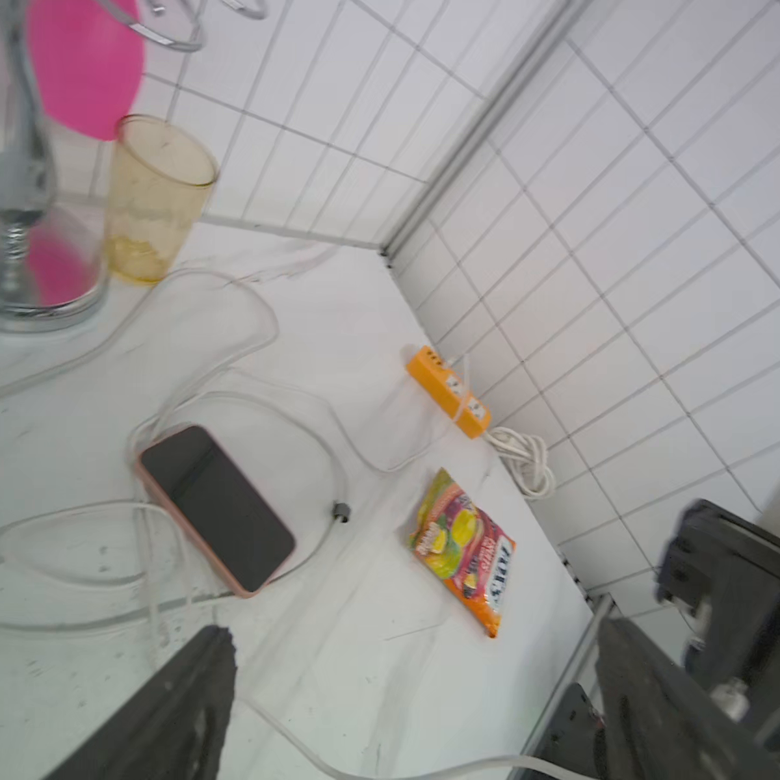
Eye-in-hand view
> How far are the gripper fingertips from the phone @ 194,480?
about 33.3 cm
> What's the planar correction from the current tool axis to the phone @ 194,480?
left: 17.4 cm, down: 14.9 cm
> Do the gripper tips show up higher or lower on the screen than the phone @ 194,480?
lower
